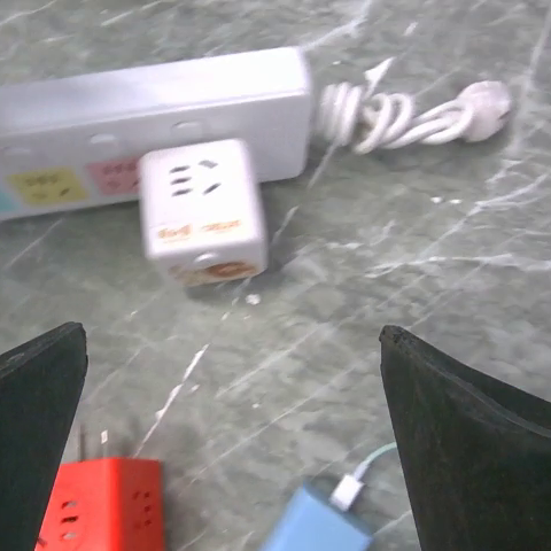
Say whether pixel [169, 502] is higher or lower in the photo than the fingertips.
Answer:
lower
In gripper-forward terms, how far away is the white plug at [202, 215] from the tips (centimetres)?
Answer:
approx. 9.6 centimetres
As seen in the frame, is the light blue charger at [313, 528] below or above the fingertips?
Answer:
below
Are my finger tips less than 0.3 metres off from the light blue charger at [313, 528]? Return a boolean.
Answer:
true
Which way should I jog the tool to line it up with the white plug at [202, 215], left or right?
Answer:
left
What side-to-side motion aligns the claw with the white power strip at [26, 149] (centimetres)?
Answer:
left by 10.2 centimetres
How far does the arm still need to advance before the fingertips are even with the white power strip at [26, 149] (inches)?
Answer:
approx. 4.6 inches
